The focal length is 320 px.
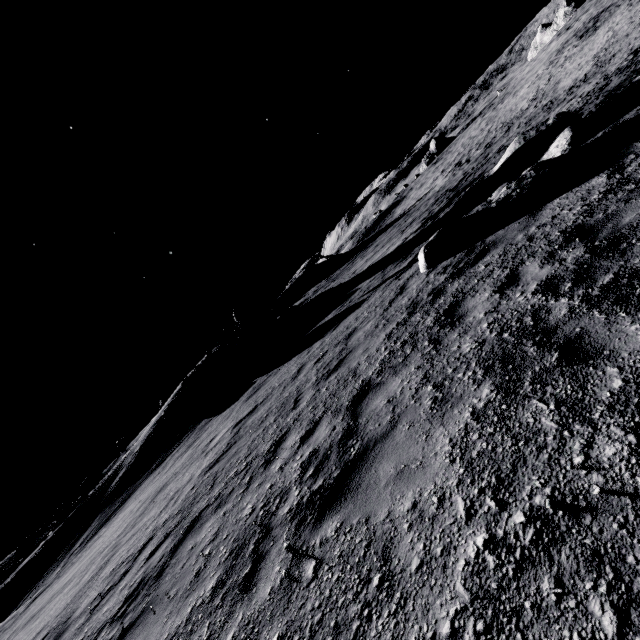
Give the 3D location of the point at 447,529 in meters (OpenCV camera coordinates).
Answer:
(0.97, 1.59, 2.43)

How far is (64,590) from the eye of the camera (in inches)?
377

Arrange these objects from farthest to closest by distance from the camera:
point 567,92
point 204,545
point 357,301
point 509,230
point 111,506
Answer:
1. point 567,92
2. point 111,506
3. point 357,301
4. point 509,230
5. point 204,545

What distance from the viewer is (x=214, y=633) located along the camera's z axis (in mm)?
3320

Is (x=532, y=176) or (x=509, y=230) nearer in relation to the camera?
(x=509, y=230)

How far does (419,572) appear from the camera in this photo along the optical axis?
7.61 feet

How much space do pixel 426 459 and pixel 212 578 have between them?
3.31 metres

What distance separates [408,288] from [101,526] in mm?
16709

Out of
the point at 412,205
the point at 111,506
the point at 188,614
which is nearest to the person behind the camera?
the point at 188,614

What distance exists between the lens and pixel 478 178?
20.1 metres

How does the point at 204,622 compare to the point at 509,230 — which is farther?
the point at 509,230

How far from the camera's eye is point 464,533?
231 centimetres

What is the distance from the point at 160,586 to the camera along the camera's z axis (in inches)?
198

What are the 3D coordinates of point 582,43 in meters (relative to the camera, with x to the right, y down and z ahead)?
(30.22, -31.84, 36.84)

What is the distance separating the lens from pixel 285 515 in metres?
4.15

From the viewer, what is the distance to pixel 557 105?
72.9 feet

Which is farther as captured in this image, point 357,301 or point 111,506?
point 111,506

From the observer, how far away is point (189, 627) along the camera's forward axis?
369 cm

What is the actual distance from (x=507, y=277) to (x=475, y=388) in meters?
2.63

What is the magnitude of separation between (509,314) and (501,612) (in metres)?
3.37

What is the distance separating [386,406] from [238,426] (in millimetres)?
6768

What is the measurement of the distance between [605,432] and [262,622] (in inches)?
131

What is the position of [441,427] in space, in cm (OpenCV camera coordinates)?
(129, 114, 339)
